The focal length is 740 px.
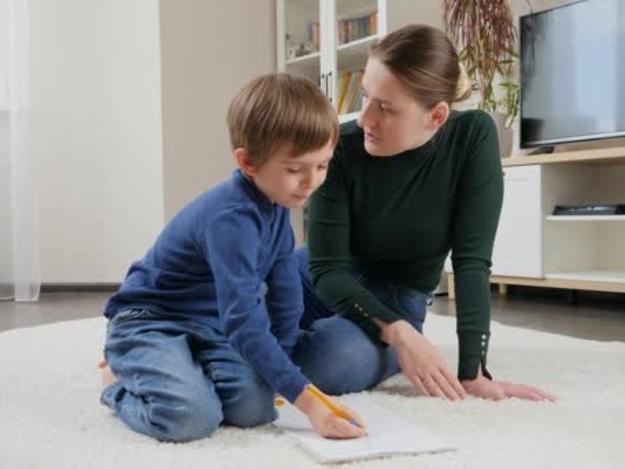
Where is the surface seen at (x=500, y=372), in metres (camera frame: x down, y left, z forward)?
(0.28, -0.38, 1.49)

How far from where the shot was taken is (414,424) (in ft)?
3.55

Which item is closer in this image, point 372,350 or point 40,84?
point 372,350

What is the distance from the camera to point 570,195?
287 cm

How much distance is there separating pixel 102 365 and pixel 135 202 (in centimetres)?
222

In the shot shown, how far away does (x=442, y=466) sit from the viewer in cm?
90

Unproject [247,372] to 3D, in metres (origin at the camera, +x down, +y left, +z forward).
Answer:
(0.20, 0.10, 1.09)

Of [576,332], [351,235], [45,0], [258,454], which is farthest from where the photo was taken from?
[45,0]

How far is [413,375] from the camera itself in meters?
1.18

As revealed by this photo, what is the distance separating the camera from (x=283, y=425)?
3.53 feet

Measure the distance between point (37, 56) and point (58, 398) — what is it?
8.13 feet

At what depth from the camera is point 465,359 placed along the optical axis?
1.23 m

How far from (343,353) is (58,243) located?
2531 mm

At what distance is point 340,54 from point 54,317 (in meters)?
1.74

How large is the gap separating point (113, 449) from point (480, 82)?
8.01ft

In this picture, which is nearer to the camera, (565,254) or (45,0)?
(565,254)

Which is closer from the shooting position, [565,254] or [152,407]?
[152,407]

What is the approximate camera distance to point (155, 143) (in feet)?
11.3

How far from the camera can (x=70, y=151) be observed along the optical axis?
11.3 ft

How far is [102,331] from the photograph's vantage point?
2057 millimetres

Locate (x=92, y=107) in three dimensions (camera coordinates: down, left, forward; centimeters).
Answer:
(-59, 103, 346)

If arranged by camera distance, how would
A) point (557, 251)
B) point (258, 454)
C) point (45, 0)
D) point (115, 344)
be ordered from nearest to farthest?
1. point (258, 454)
2. point (115, 344)
3. point (557, 251)
4. point (45, 0)

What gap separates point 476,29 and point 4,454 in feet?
8.14
